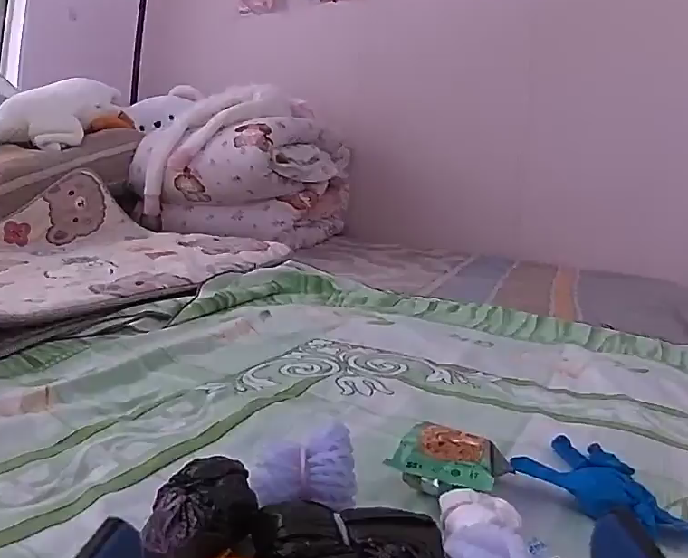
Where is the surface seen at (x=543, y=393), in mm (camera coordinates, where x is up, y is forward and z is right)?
(-126, 590, 226)

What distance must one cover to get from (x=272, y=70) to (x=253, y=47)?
5.71 inches

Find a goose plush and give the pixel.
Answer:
[30, 129]

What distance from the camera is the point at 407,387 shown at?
59.8cm

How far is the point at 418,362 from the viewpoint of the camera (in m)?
0.68

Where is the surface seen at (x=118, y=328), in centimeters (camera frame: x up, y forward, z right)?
(-6.4, 75.7, -32.7)

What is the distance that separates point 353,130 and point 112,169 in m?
0.84

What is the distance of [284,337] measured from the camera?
2.533 feet

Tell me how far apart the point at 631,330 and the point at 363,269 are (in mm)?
684

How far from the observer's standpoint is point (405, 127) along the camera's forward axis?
1.85m

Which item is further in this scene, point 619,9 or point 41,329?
point 619,9

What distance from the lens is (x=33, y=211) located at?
1.39 m

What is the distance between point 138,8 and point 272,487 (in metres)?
2.66

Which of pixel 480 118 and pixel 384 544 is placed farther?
pixel 480 118

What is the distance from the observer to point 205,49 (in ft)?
7.26

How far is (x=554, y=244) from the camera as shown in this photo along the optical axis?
167.0cm

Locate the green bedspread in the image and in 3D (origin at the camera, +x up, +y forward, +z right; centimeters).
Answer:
[1,472], at (-13.8, 35.1, -26.7)

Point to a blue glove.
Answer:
(608, 487)

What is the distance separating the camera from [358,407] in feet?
1.75

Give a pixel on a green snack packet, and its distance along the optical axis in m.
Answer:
(444,459), 0.371 m

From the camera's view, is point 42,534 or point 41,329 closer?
point 42,534
